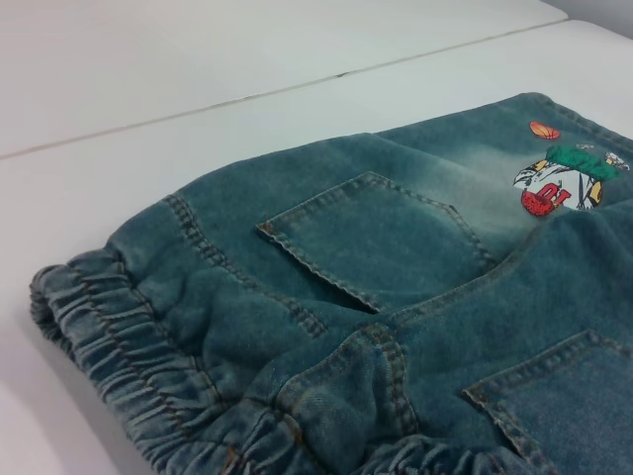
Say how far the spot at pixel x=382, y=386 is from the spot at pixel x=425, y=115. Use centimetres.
32.6

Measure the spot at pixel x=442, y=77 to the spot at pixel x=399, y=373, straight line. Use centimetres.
40.9

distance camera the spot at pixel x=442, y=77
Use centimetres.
60.8

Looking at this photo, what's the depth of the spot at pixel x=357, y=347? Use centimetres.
27.8

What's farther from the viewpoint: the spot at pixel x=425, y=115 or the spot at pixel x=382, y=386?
spot at pixel x=425, y=115

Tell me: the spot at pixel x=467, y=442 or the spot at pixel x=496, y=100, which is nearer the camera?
spot at pixel x=467, y=442

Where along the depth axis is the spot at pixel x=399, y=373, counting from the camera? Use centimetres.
27.9

